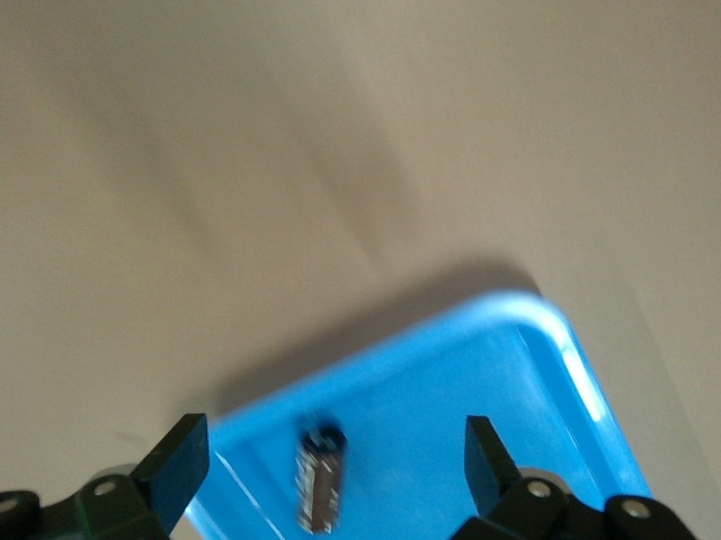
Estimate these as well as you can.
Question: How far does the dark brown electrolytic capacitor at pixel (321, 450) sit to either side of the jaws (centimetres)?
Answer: Left 1.6 centimetres.

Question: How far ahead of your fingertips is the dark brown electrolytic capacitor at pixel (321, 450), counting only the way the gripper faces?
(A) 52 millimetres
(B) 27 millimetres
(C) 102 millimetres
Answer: C

